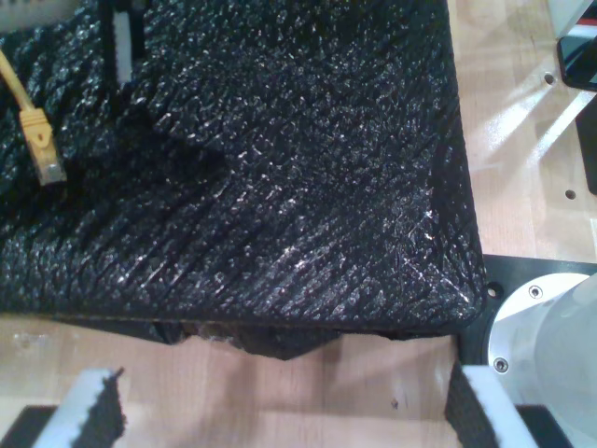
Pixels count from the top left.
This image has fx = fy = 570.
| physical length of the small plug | 0.034 m |
